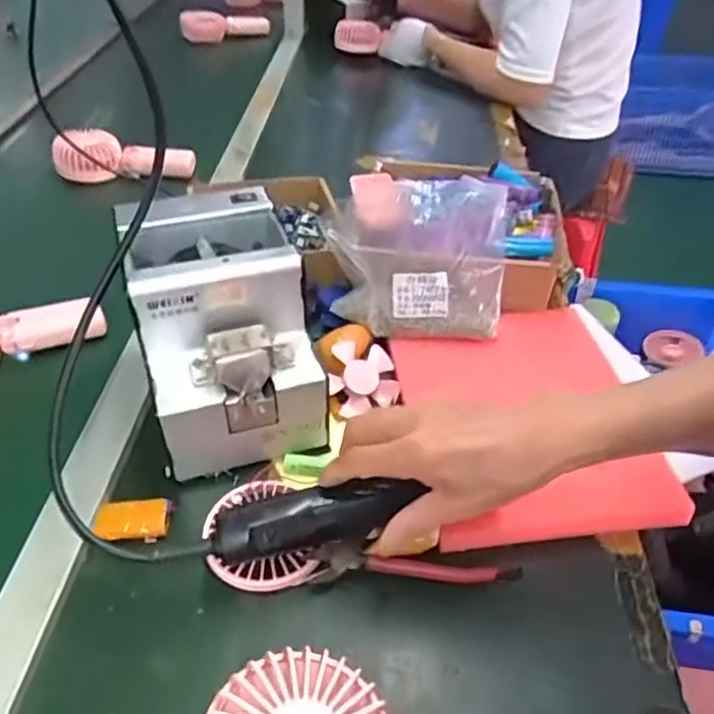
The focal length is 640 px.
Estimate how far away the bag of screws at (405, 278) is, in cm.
61.3
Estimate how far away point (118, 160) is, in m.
0.852
